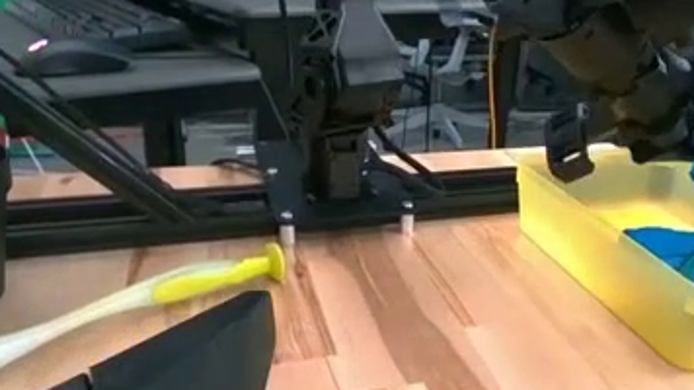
Seen from the camera, which is farther off, the surface at (650, 287) or the surface at (585, 0)? -> That would be the surface at (650, 287).
The surface at (691, 268) from the surface at (576, 61), distance in cm? -> Best guess: 17.6 cm.
the camera and the surface at (613, 4) more than 14 cm apart? (yes/no) -> yes
the depth at the surface at (691, 268) in cm? -> The camera is 41.1 cm from the surface at (691, 268).
Measure the surface at (613, 4) to the surface at (63, 139), straight line. Answer in cm. -> About 40.1 cm.
From the camera's point of view, which is nearer: the surface at (576, 61) or the surface at (626, 219)? -> the surface at (576, 61)
What's the camera depth reading for the surface at (63, 139) in cm? -> 50.9 cm, roughly.
